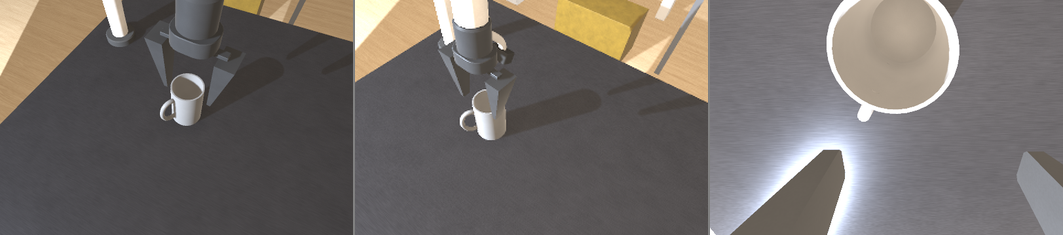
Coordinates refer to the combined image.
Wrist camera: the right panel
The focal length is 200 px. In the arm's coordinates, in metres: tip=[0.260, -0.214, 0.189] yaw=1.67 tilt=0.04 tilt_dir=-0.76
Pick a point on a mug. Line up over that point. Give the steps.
Mug: at (892, 48)
Where the gripper would land: (922, 65)
Offset right in the picture ≈ -0.033 m
Offset up in the picture ≈ 0.020 m
Picture right, in the arm's axes = (cos(yaw), sin(yaw)) = (cos(1.67), sin(1.67)) = (-0.099, 0.995)
Picture up, in the arm's axes = (-sin(yaw), cos(yaw)) = (-0.995, -0.099)
Move = offset right × picture right + offset up × picture up = -0.033 × (-0.099, 0.995) + 0.020 × (-0.995, -0.099) = (-0.017, -0.035) m
New position = tip + move = (0.260, -0.214) + (-0.017, -0.035) = (0.243, -0.249) m
Length of the move = √((-0.017)² + (-0.035)²) = 0.039 m
Already lined up (within 0.02 m)? 0.039 ≥ 0.02, so no
